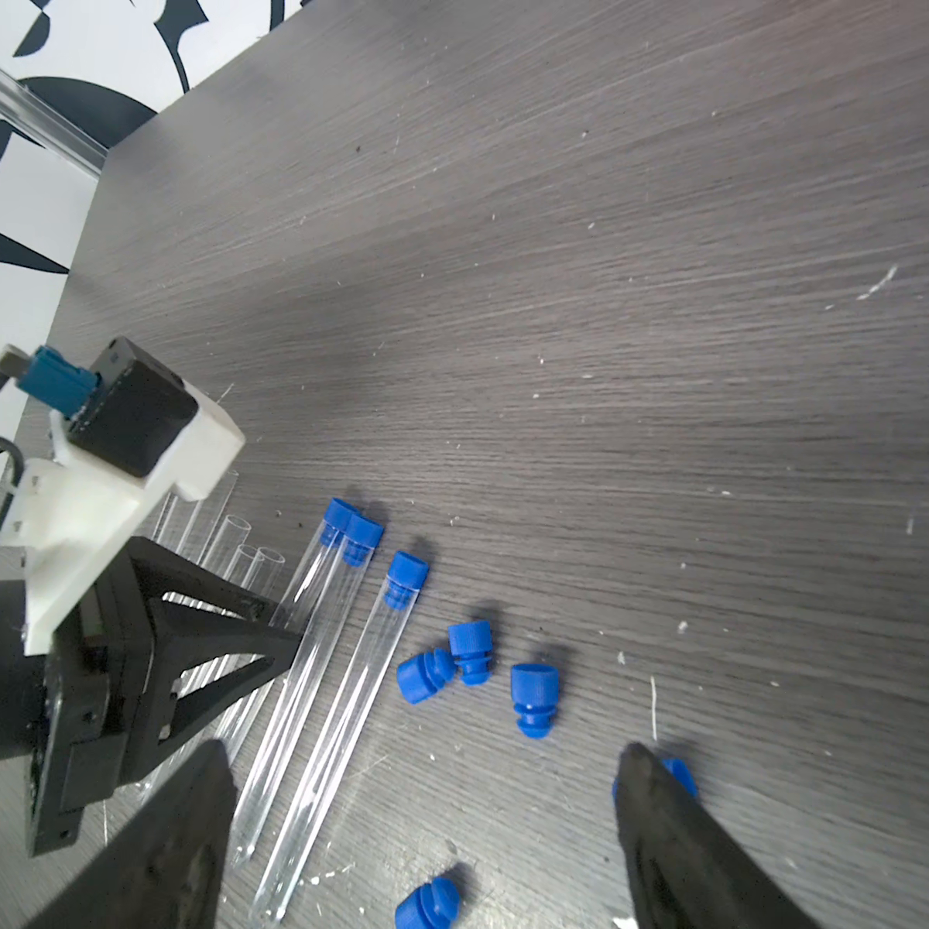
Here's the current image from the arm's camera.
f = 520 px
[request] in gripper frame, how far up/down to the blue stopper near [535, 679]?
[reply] down by 49 mm
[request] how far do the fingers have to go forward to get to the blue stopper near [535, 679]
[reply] 64 mm
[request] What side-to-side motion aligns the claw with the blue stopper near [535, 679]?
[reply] right by 31 mm
